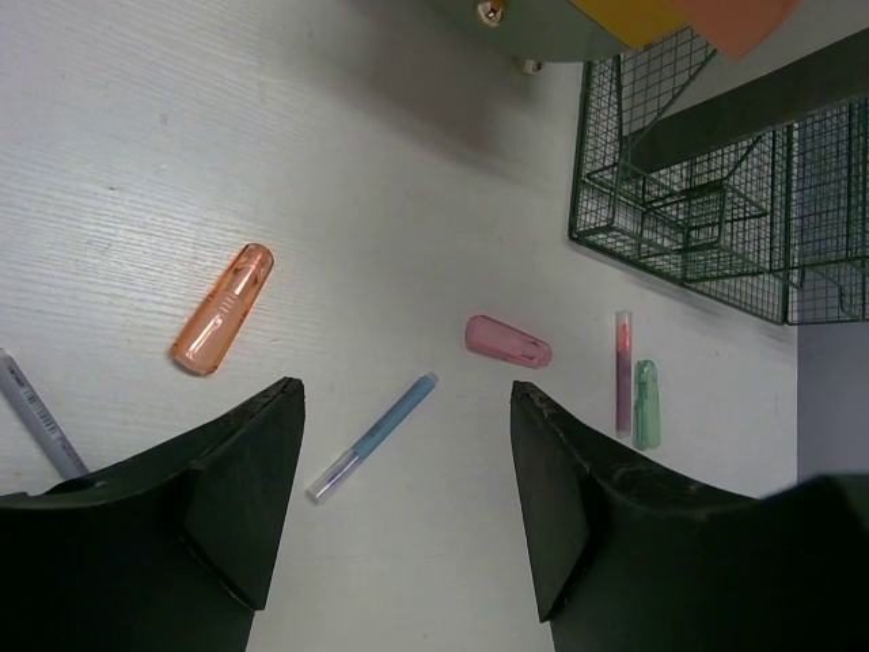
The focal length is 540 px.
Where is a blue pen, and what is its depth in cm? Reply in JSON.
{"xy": [371, 438], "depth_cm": 36.1}
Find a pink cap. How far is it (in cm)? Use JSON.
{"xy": [508, 341], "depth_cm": 42.5}
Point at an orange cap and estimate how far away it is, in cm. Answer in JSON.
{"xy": [223, 310], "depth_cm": 31.0}
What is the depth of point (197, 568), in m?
0.082
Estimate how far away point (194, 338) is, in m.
0.301
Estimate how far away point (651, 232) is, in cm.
54.8
